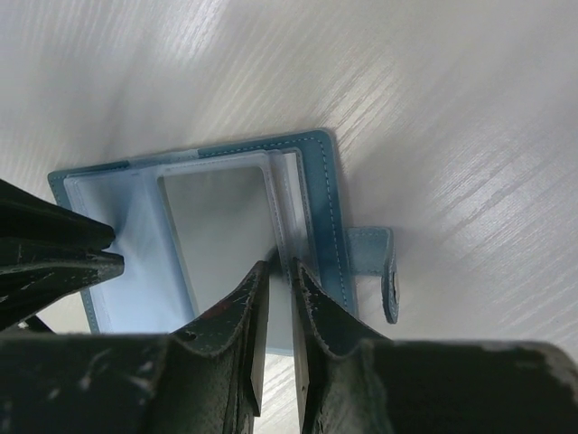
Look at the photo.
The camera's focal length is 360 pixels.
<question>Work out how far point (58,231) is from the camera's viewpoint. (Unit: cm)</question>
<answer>15.4 cm.</answer>
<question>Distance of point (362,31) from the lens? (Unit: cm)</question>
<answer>12.1 cm.</answer>
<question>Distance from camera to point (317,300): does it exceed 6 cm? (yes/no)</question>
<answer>Yes.</answer>
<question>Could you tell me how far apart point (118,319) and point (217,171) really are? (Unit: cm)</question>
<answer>11.9 cm.</answer>
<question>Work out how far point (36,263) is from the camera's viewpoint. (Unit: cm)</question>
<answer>12.9 cm.</answer>
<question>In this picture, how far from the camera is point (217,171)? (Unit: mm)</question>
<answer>153 mm.</answer>
